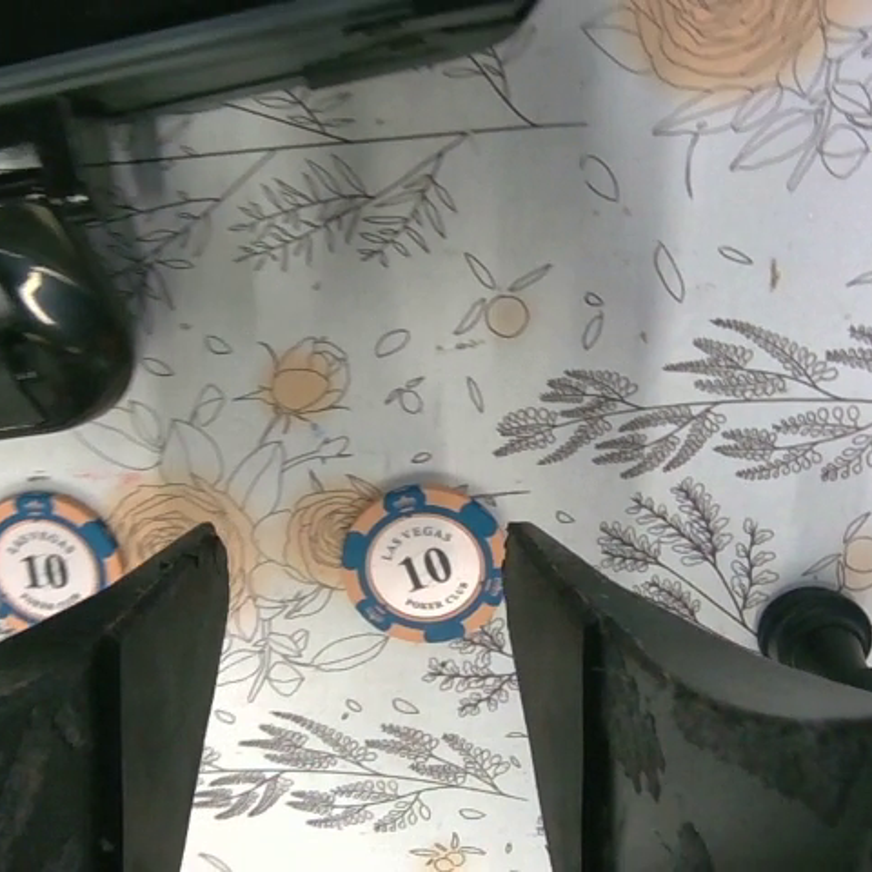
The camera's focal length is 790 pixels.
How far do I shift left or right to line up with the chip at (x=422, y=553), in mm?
Right 13 millimetres
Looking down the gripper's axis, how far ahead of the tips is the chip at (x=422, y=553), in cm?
1.7 centimetres
